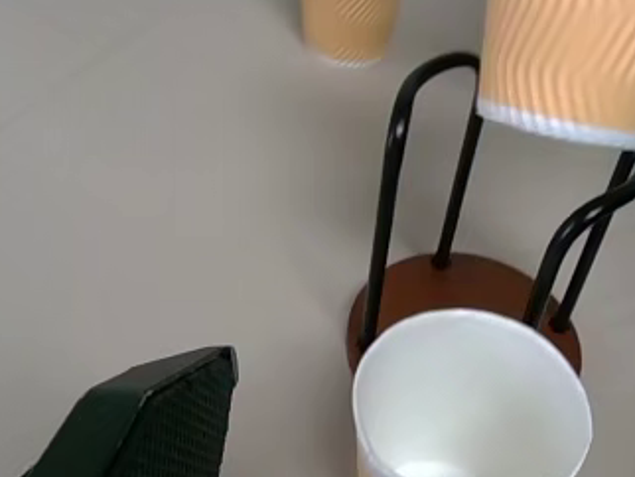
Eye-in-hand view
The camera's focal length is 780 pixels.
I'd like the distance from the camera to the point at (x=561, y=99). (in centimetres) 23cm
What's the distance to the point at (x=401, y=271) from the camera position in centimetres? 36cm
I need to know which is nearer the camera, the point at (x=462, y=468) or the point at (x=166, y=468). the point at (x=166, y=468)
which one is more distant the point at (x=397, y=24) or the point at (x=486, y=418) the point at (x=397, y=24)
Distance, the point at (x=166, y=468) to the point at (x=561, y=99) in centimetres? 18cm
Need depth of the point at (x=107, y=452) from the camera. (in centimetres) 7cm
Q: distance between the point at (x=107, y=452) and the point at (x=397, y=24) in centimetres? 49cm
